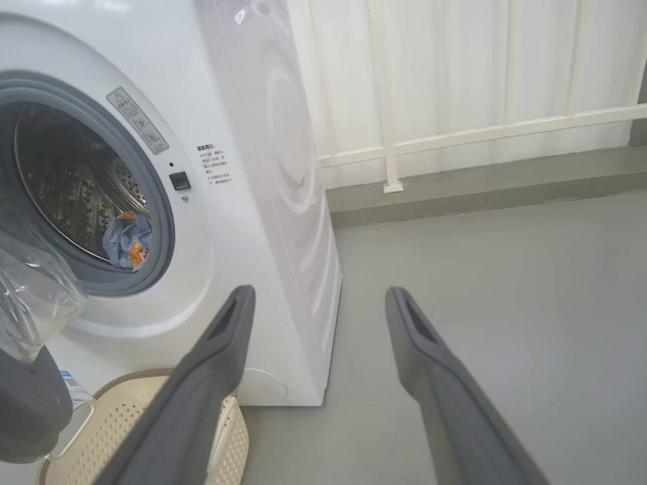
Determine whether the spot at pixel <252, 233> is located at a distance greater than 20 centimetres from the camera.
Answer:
yes
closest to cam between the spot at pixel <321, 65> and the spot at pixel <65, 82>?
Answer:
the spot at pixel <65, 82>
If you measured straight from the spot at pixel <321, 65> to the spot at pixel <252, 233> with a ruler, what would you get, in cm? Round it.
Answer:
around 101 centimetres
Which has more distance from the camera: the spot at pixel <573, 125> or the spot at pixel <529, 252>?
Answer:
the spot at pixel <573, 125>
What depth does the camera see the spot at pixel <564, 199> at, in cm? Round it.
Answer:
around 116 centimetres
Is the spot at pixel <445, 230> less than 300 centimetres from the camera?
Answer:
yes
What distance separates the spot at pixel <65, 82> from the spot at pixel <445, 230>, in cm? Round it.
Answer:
around 106 centimetres
